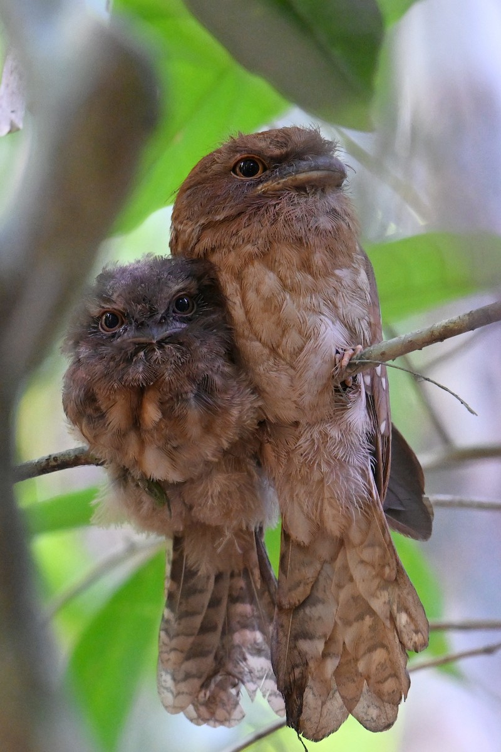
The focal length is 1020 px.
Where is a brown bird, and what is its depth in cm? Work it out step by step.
Pixel: (315, 420)
Endpoints: (265, 131), (369, 727)
Span in pixels = √((369 - 265)² + (727 - 131)²) = 605 px
True span ≈ 24.5 cm
Distance from the camera = focal length × true span / span in pixels = 1020 × 24.5 / 605 = 41.3 cm
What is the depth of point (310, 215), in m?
0.41
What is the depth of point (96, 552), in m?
0.54
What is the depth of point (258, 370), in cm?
40.7
